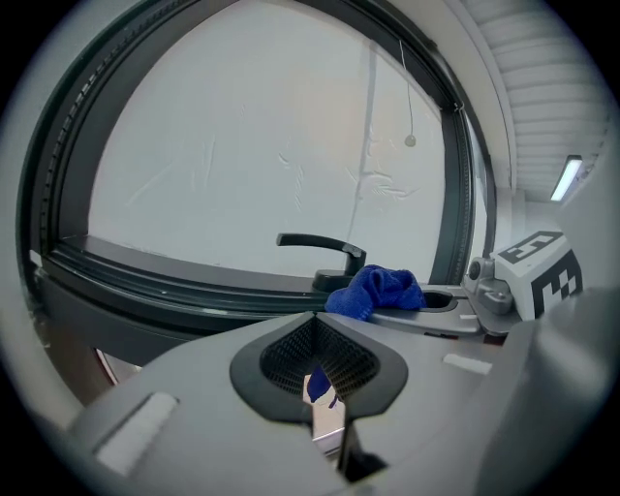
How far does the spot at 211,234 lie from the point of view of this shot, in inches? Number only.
6.3

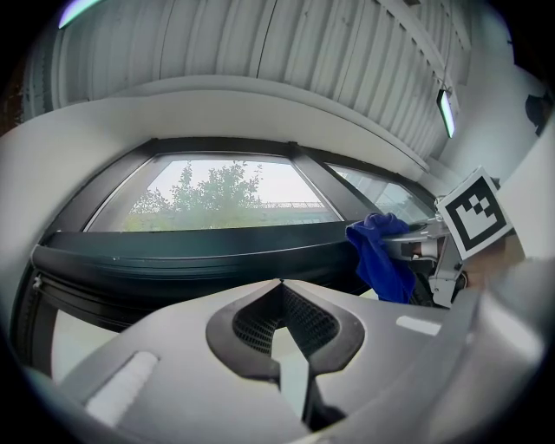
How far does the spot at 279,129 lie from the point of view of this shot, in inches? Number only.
30.9

